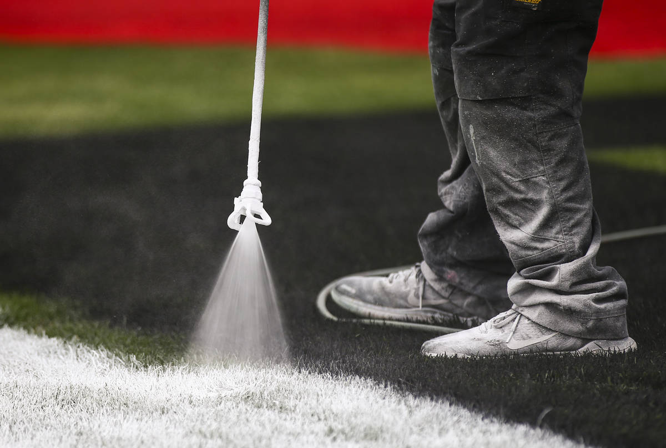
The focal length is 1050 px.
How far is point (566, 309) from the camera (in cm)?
142.3
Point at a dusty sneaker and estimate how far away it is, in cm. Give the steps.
Location: (516, 341)
Edge pixels: (427, 341), (635, 342)
Apparent size = sqrt((635 - 427)**2 + (342 - 341)**2) = 208 px
Real size ~ 29.0 cm
Distance = focal length * real size / apparent size = 1050 * 29.0 / 208 = 146.4 cm
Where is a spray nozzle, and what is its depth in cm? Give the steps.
Location: (249, 205)
Edge pixels: (239, 229), (257, 179)
Apparent size = sqrt((257 - 239)**2 + (229 - 179)**2) = 53 px
Real size ~ 7.5 cm
Distance = focal length * real size / apparent size = 1050 * 7.5 / 53 = 148.6 cm
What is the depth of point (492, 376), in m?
1.371
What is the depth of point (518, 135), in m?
1.419
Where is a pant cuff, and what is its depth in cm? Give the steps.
Location: (576, 322)
Edge pixels: (513, 308), (628, 332)
Apparent size = sqrt((628 - 513)**2 + (332 - 308)**2) = 117 px
Real size ~ 16.1 cm
Distance = focal length * real size / apparent size = 1050 * 16.1 / 117 = 144.5 cm
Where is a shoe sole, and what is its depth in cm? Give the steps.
Location: (583, 350)
Edge pixels: (423, 354), (636, 346)
Apparent size = sqrt((636 - 423)**2 + (354 - 346)**2) = 213 px
Real size ~ 29.5 cm
Distance = focal length * real size / apparent size = 1050 * 29.5 / 213 = 145.4 cm
